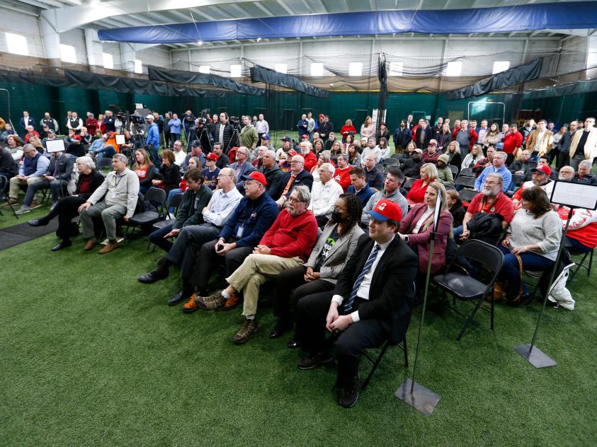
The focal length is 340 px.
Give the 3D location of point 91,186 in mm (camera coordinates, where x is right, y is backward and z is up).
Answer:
(-3174, -5088, 569)

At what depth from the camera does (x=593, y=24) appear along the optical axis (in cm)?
1043

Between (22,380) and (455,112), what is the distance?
837 inches

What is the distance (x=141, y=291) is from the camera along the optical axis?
3.78 m

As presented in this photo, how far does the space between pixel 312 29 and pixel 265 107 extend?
18.5ft

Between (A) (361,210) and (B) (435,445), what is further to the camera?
(A) (361,210)

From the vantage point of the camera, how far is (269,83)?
11937 mm

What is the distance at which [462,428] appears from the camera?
7.37ft

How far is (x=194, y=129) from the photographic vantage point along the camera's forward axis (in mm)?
11633

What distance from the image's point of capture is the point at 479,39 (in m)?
20.6

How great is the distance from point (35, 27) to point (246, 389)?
22714 millimetres

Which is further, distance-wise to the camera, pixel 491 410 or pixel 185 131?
pixel 185 131

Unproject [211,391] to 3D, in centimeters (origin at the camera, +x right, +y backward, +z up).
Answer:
(-64, -247, -124)

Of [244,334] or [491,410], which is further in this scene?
[244,334]

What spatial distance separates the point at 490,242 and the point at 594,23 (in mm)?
11270

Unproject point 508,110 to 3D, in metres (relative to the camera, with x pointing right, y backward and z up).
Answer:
(10.90, -17.92, 5.89)

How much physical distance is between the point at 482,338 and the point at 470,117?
19.0m

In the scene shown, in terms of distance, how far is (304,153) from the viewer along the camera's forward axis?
7.65m

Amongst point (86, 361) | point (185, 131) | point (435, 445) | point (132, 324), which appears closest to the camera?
point (435, 445)

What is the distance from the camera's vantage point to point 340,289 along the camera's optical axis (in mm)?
2627

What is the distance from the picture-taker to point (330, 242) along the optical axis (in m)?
3.09

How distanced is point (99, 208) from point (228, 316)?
2745 millimetres

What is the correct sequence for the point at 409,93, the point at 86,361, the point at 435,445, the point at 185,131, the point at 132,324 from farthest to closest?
1. the point at 409,93
2. the point at 185,131
3. the point at 132,324
4. the point at 86,361
5. the point at 435,445
